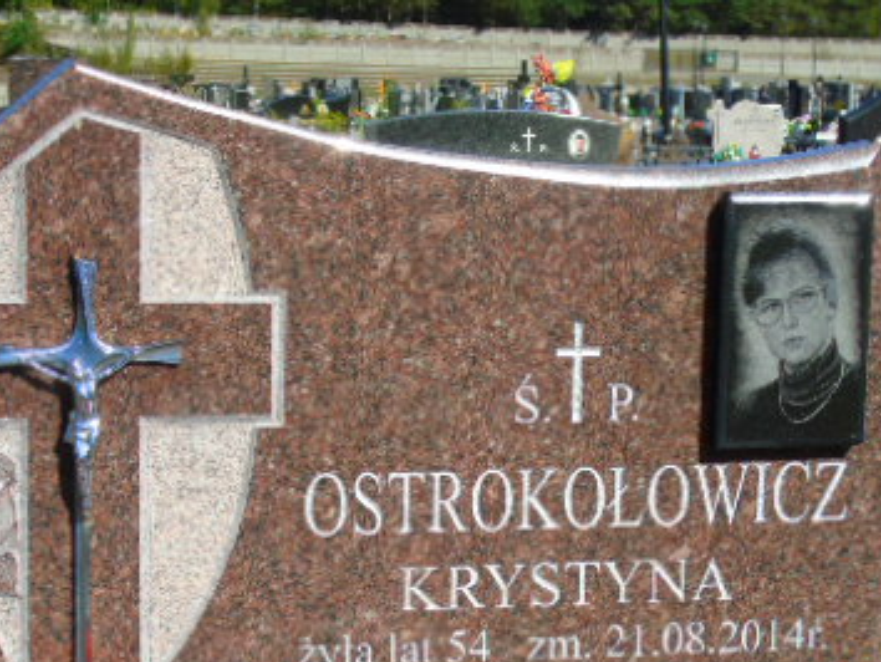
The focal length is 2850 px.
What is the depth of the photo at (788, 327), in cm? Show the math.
Edges: (795, 196), (785, 460)
Actual size ≈ 28.8 cm
Apparent size = √((795 − 785)² + (460 − 196)²) = 264 px
Depth = focal length × actual size ÷ apparent size = 2850 × 28.8 ÷ 264 = 310.9 cm
